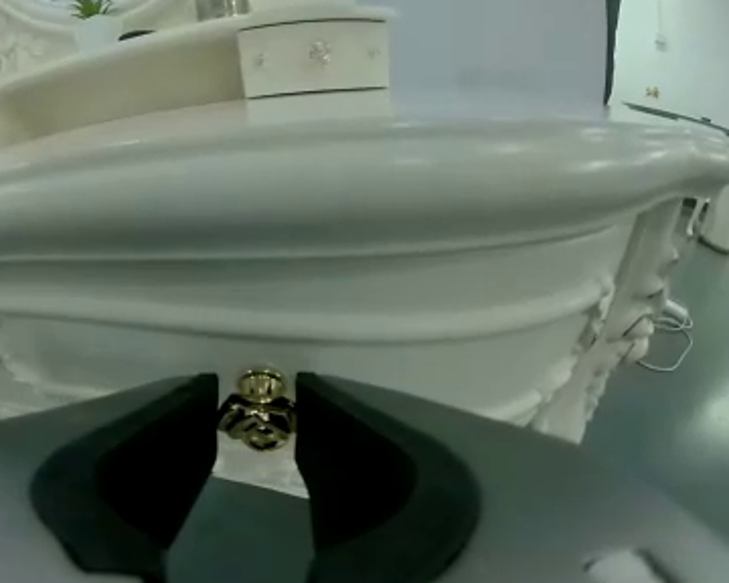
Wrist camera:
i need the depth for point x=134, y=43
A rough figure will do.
19 centimeters.

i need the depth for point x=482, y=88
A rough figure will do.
50 centimeters.

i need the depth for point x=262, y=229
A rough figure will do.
6 centimeters.

